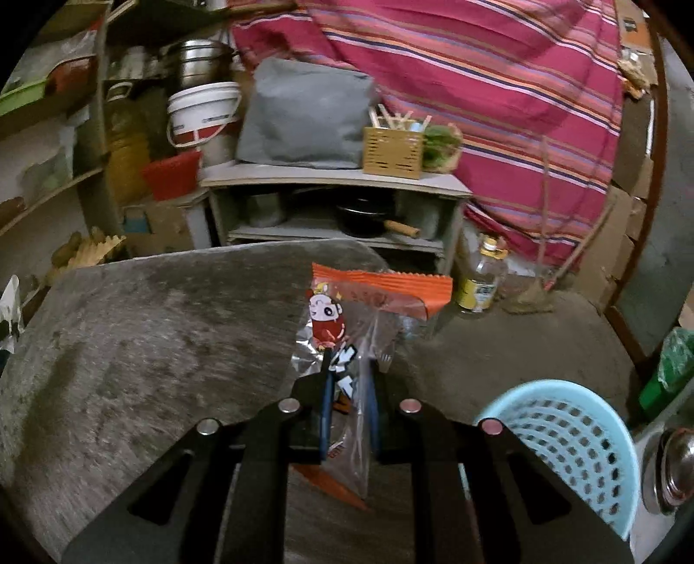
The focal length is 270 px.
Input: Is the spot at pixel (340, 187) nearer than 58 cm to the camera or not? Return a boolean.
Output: false
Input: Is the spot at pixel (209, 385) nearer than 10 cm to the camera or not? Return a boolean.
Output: false
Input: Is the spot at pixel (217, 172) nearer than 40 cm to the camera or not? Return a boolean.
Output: false
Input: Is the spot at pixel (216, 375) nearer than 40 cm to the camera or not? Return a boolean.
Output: true
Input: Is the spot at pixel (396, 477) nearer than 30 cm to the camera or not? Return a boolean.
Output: true
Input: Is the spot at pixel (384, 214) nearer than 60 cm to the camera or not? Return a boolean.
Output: false
